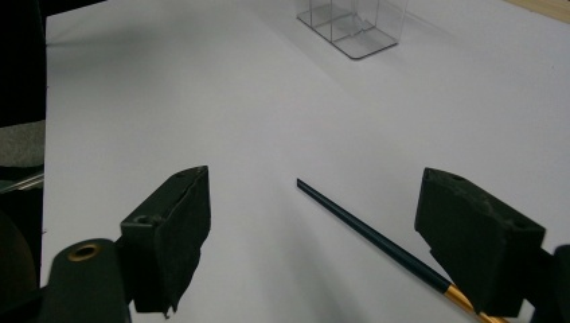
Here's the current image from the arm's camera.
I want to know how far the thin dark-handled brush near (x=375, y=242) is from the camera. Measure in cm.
17.1
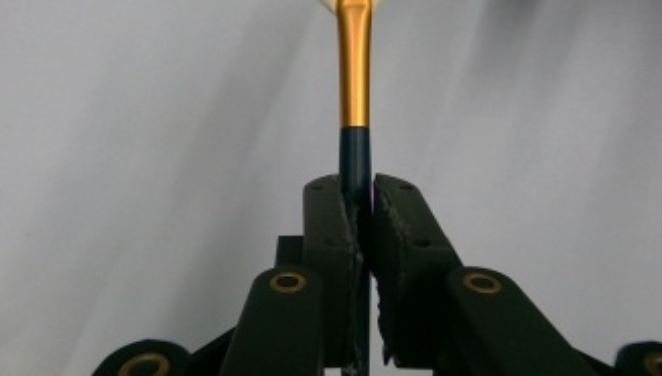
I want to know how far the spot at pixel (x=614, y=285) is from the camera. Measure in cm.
18.0
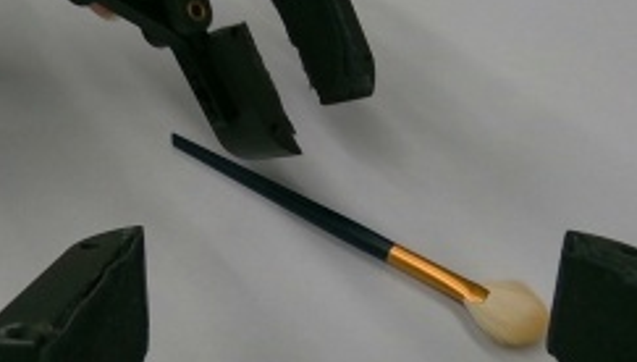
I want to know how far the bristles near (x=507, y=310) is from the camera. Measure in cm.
18.1
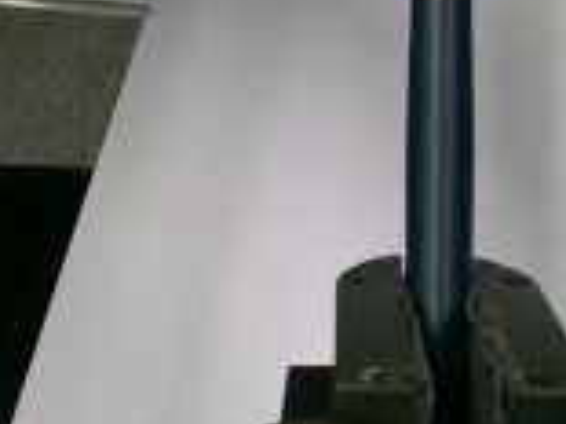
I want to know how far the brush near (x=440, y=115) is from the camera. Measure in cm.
9.3
